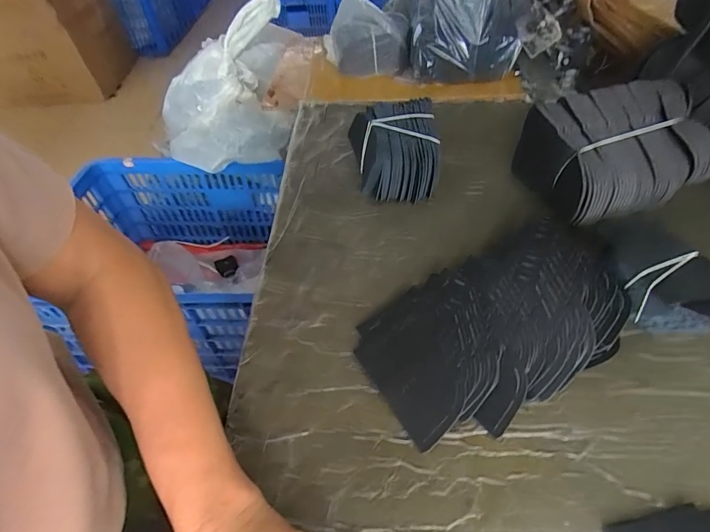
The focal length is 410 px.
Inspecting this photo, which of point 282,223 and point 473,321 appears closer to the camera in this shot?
point 473,321

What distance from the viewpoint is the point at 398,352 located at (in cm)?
38.4

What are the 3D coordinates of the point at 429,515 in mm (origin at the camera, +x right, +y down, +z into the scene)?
(57, 189, 306)

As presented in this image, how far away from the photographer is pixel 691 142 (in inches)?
18.47

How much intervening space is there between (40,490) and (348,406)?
0.695 ft

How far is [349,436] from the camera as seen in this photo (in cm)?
34.5

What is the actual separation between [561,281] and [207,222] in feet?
3.020

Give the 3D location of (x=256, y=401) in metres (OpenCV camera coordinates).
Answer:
(-0.085, 0.119, 0.365)

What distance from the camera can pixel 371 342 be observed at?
15.59 inches

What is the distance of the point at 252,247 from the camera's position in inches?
43.59

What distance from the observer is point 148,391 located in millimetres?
291

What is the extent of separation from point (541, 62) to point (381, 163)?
0.487 m

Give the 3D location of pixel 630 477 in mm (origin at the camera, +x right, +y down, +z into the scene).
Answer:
(224, 172, 317)

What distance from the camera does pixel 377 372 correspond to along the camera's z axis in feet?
1.241

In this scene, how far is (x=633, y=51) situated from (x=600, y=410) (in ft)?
2.337

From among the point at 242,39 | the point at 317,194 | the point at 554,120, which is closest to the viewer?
the point at 554,120

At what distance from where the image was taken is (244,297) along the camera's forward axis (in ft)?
2.221

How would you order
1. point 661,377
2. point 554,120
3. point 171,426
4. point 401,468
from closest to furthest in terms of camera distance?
point 171,426 < point 401,468 < point 661,377 < point 554,120

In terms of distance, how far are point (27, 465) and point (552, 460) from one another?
350mm

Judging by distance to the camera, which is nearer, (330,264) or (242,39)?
(330,264)

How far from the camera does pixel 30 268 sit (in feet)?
0.832

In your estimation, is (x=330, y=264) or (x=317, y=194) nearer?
(x=330, y=264)

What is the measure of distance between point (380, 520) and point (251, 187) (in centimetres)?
84.9
